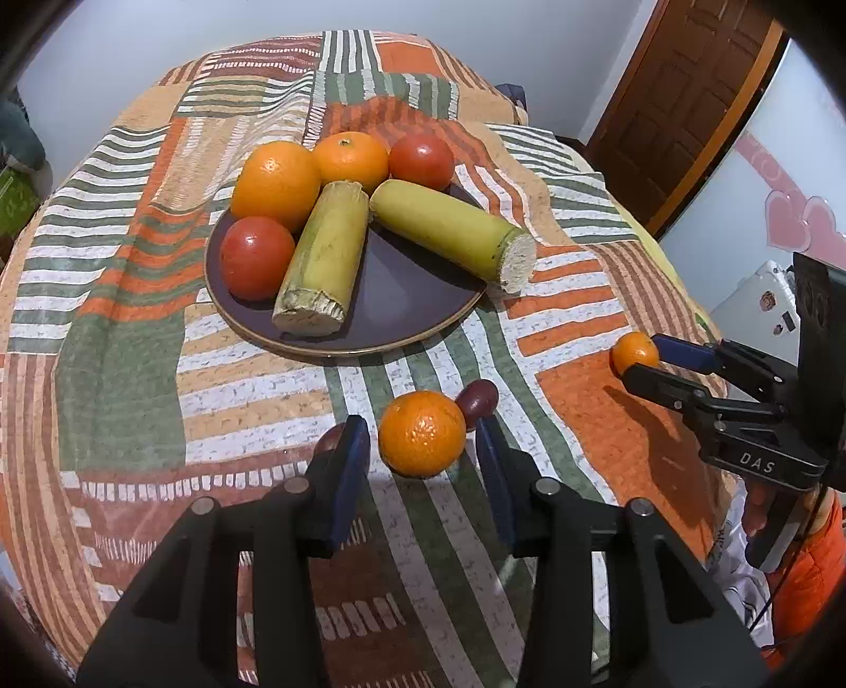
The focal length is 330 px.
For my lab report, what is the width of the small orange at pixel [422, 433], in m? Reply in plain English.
To fit around the small orange at pixel [422, 433], the fingers should spread 0.035 meters.
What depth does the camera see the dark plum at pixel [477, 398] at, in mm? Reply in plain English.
From where the picture was taken, the dark plum at pixel [477, 398] is about 145 millimeters away.
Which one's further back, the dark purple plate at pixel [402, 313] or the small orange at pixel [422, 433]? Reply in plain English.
Of the dark purple plate at pixel [402, 313] and the small orange at pixel [422, 433], the one sitting further away is the dark purple plate.
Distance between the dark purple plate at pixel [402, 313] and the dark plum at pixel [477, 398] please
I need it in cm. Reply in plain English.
Measured in 3D, the distance from the dark purple plate at pixel [402, 313] to the dark plum at pixel [477, 398] is 6.1 centimeters.
